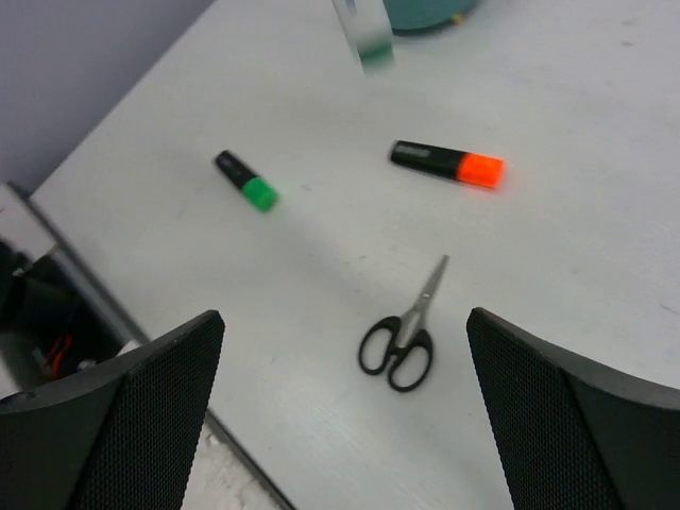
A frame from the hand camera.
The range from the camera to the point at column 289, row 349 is 14.3 inches.
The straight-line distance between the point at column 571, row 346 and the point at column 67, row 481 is 12.0 inches.
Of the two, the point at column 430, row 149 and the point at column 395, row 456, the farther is the point at column 430, row 149.
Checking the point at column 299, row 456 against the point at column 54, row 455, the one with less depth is the point at column 54, row 455.
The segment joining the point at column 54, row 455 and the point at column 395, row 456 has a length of 10.7 inches.
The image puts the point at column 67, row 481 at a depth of 2.7 inches.
